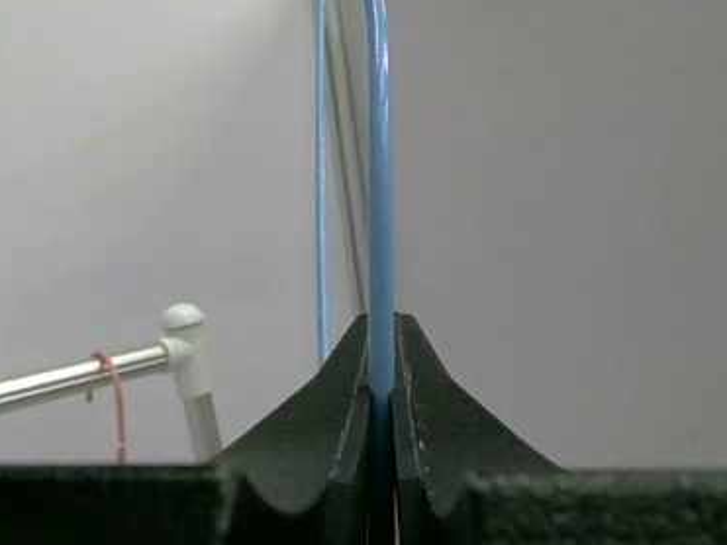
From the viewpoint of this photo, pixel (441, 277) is 0.87 m away.
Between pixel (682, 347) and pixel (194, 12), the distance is 0.58 m.
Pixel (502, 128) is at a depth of 0.78 m.
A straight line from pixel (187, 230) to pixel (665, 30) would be 0.48 m long.
